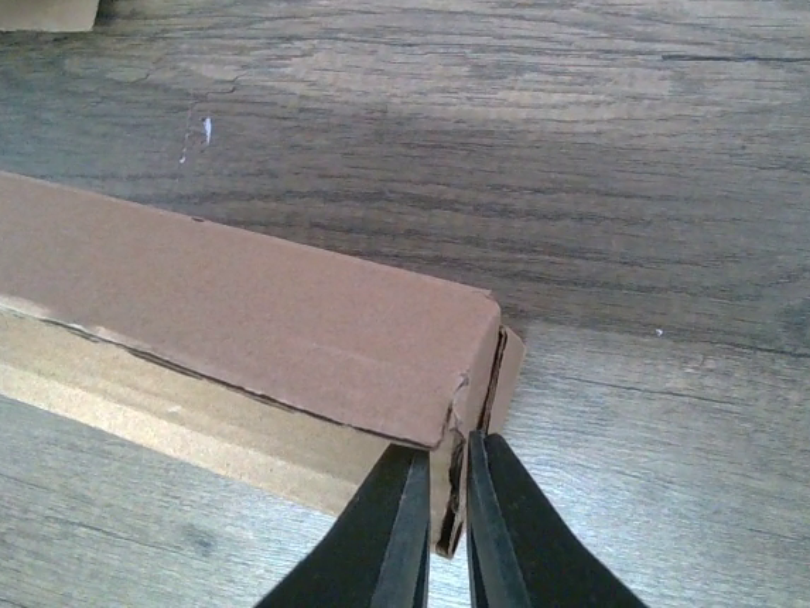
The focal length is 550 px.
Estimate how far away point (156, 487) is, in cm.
23.4
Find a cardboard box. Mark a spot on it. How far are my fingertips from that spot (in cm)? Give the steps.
Where the fingertips would meet: at (447, 467), depth ≈ 9.5 cm
Cardboard box: at (263, 359), depth ≈ 9.1 cm
Ahead = object depth - fingertip depth = 9.1 - 9.5 = -0.4 cm
Right of the fingertips ≈ -3.1 cm
Down from the fingertips ≈ -1.9 cm
Distance = √(ahead² + right² + down²) = √((-0.4)² + (-3.1)² + (-1.9)²) = 3.7 cm
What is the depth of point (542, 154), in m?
0.211
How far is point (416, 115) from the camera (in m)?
0.222
